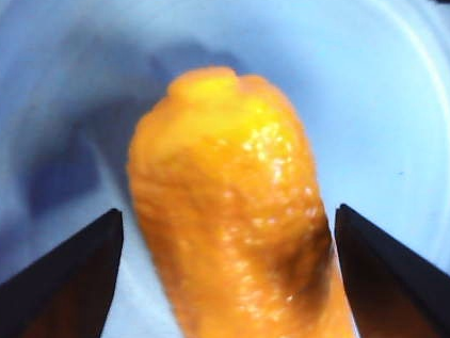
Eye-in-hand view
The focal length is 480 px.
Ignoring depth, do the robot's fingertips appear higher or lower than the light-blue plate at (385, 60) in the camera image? Lower.
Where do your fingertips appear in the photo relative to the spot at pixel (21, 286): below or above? Above.
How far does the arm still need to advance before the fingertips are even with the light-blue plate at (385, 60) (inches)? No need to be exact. Roughly 3 in.
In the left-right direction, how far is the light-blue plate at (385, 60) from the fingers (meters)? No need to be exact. Right by 0.06 m.
